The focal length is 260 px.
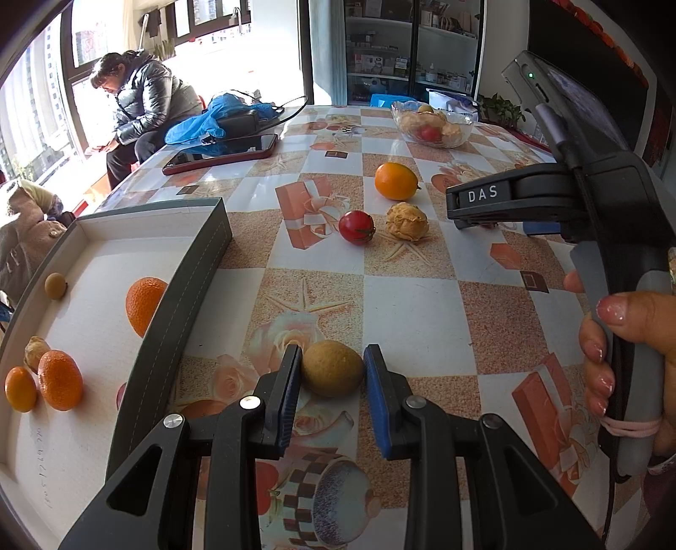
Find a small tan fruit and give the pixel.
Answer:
[56,286]

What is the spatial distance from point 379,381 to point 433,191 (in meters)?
0.20

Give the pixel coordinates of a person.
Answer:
(140,97)

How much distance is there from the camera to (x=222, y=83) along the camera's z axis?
86.2 centimetres

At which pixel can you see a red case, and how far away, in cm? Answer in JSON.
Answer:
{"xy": [220, 155], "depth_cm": 28.2}

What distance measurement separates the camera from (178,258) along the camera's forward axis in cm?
17.2

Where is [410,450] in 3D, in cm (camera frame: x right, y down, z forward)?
(2.3, 4.7, 6.3)

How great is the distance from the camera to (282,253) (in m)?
0.17

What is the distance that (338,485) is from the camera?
0.291 ft

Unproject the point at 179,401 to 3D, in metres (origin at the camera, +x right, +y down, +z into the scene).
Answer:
(-0.080, 0.059, 0.110)

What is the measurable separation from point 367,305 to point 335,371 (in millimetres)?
53

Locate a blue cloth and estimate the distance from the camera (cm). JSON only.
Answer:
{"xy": [204, 125], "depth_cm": 30.8}

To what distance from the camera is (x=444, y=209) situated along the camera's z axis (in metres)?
0.21

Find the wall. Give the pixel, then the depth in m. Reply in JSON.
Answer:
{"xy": [179, 310], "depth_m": 0.123}

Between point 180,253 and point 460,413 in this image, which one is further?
point 180,253

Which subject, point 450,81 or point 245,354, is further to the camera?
point 450,81

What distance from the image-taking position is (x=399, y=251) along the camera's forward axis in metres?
0.17

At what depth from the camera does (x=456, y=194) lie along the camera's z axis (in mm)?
141

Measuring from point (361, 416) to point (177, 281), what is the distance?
11.4 centimetres

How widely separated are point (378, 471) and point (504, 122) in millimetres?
2312

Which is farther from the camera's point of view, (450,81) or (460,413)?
(450,81)

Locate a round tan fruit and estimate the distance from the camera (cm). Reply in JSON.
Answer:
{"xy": [332, 368], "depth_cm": 10.4}

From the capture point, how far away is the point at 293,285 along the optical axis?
156 mm
